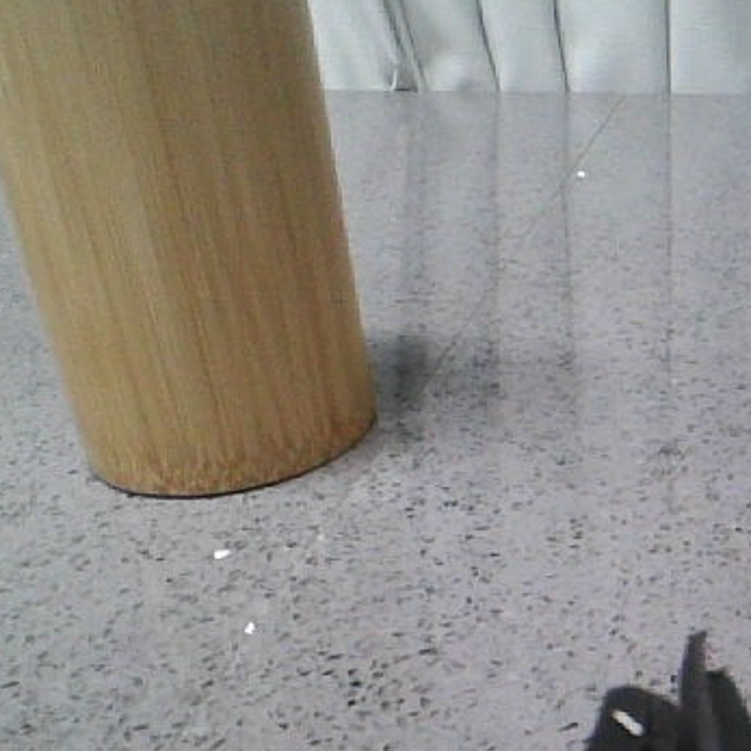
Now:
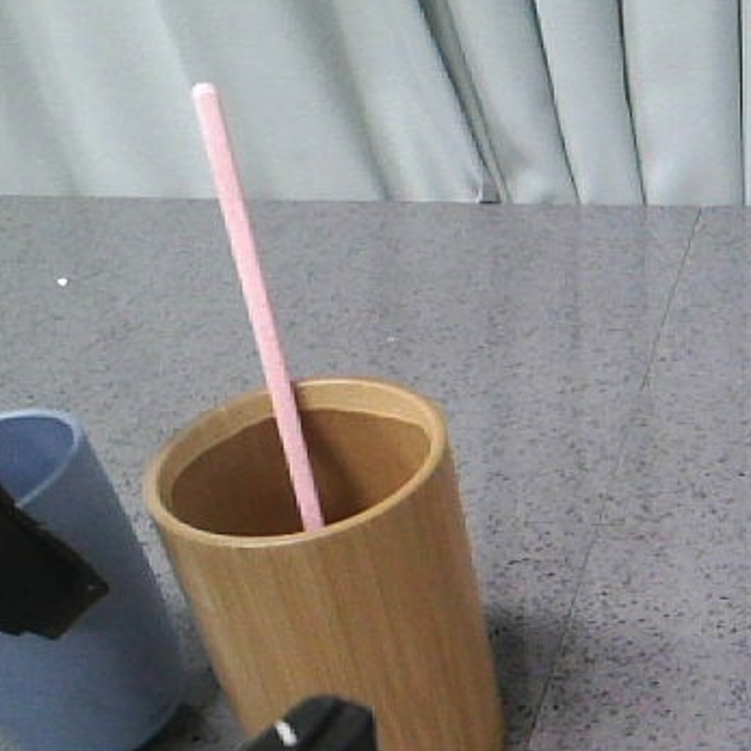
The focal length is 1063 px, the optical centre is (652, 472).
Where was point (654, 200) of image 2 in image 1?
[577, 83]
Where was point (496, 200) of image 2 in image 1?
[412, 87]
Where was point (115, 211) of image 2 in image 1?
hidden
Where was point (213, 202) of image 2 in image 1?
hidden
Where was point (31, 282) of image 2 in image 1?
out of view
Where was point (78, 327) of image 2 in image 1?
out of view
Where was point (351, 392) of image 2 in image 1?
out of view
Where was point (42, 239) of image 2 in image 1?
out of view
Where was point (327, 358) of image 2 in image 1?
hidden
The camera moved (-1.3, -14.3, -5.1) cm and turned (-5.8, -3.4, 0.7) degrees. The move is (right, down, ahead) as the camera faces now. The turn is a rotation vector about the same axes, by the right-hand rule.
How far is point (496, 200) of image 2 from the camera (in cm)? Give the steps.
Match in image 1: (412, 87)
Lens distortion: small
Without the rotation = (412, 87) rotated by (5.8, 3.4, -0.7) degrees = (463, -32)
Disparity in y = -32 − 200 = -232 px
Pixels from centre = -32 − 472 = -504 px
Depth = (focal length × move down − pixels from centre × move ahead) ÷ disparity = (1063 × (-14.3) − (-504) × (-5.1)) ÷ (-232) = (-15200.9 − 2570.4) ÷ (-232) = -17771.3 ÷ (-232) = 76.6 cm
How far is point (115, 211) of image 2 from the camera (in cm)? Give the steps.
Match in image 1: hidden, so can't triangulate
Depth ≈ 80.1 cm
